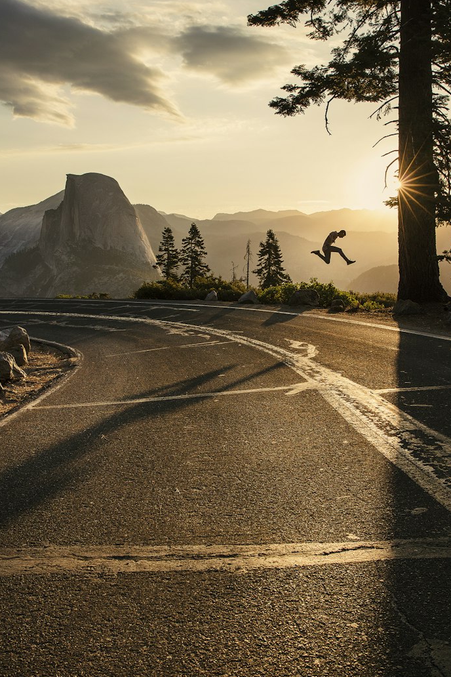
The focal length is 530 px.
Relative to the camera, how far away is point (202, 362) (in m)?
8.10

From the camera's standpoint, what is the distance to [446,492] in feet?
9.89

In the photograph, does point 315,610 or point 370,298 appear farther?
point 370,298

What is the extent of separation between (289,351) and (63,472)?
17.0 feet

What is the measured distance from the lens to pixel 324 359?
299 inches

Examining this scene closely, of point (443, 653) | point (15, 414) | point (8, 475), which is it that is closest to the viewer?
point (443, 653)

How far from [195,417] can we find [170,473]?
1.39m

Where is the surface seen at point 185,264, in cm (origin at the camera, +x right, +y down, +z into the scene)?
(-411, -766, 5417)

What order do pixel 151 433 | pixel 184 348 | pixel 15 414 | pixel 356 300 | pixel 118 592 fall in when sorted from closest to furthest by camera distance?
1. pixel 118 592
2. pixel 151 433
3. pixel 15 414
4. pixel 184 348
5. pixel 356 300

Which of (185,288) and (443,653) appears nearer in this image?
(443,653)

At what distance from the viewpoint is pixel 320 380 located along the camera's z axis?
6280 millimetres

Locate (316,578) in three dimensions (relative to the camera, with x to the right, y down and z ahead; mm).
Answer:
(395, 1030, 2274)

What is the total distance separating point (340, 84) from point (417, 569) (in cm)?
1473

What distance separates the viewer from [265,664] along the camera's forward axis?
1797 mm

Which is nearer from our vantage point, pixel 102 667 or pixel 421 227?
pixel 102 667

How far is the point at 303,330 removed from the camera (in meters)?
11.0

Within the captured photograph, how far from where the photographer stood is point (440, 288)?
1349 centimetres

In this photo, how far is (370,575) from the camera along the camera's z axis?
2.27 m

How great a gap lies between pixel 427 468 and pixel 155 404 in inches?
120

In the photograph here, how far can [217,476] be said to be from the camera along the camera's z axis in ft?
11.6

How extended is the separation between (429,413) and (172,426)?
230 centimetres

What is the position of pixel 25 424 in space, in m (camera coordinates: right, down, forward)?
(-1.96, 0.84, 5.25)

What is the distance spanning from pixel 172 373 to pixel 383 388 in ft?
9.86
